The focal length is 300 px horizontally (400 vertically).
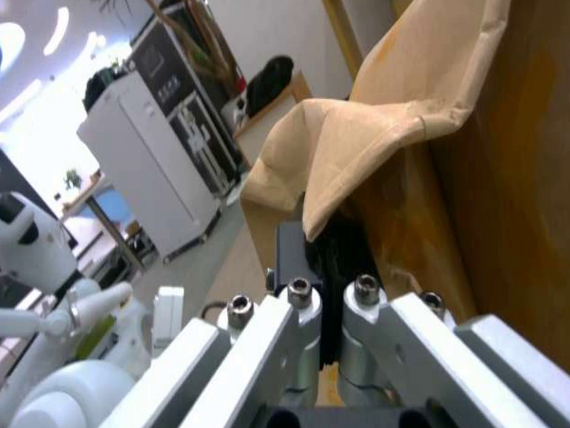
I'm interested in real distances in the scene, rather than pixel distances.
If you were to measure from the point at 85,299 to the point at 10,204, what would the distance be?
1.291 feet

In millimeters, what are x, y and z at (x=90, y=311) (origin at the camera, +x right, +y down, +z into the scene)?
(-846, 317, 1285)

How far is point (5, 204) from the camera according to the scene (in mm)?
1152

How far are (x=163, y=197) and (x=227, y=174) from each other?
70.8 cm

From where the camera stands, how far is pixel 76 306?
4.069ft

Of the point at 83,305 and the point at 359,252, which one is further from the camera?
the point at 83,305

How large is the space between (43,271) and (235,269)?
2.801 feet

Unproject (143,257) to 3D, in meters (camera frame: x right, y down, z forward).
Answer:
(-1.507, 0.347, 3.151)

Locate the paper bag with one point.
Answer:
(420, 118)

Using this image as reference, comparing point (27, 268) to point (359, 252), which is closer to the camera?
point (359, 252)

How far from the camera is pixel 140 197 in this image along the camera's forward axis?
222.9cm

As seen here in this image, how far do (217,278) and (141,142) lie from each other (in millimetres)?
938

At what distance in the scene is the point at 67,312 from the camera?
121.9 centimetres

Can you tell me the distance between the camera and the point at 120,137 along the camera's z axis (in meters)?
2.04

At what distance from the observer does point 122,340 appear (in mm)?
1423

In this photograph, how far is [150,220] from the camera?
230.2 centimetres

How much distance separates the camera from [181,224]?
2.26 meters
